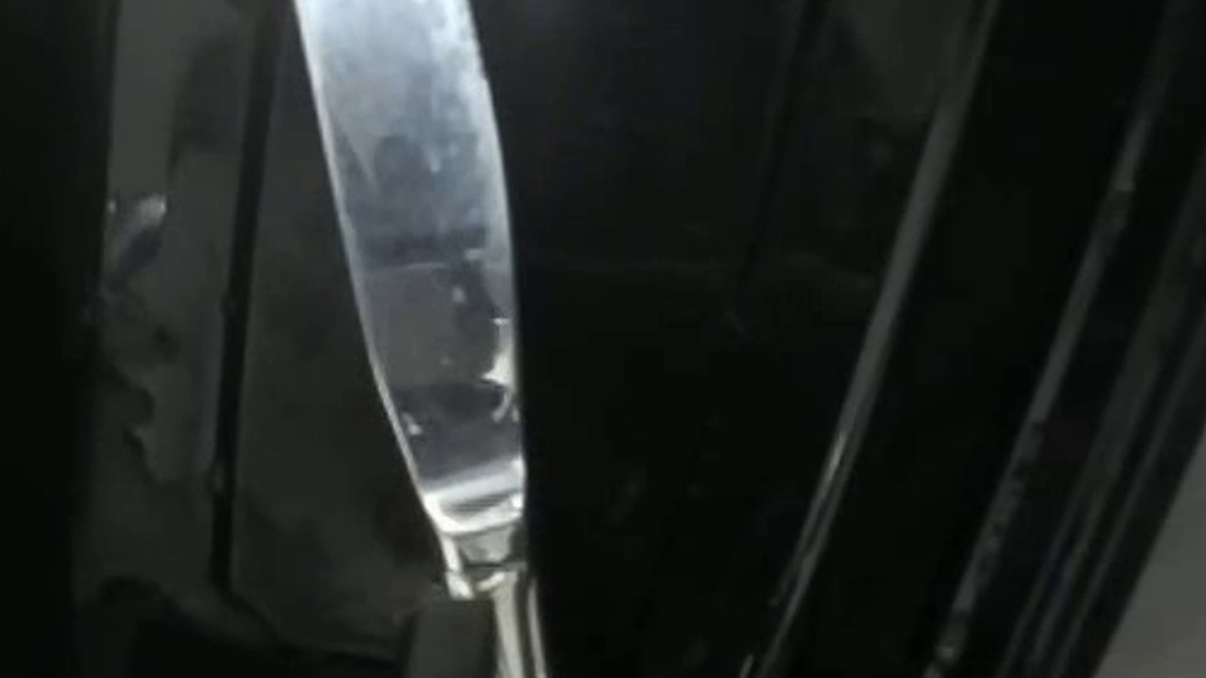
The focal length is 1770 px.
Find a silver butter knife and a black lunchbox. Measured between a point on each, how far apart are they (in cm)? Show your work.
Silver butter knife: at (411, 117), depth ≈ 19.9 cm
Black lunchbox: at (1171, 90), depth ≈ 18.4 cm
Offset across the image ≈ 8.1 cm
Depth offset = 19.9 - 18.4 = 1.5 cm
Straight-line distance = sqrt(offset across the image^2 + depth offset^2) = sqrt(8.1^2 + 1.5^2) = 8.2 cm
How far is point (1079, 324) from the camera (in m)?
0.201
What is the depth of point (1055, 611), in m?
0.213
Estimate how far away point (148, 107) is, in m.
0.216
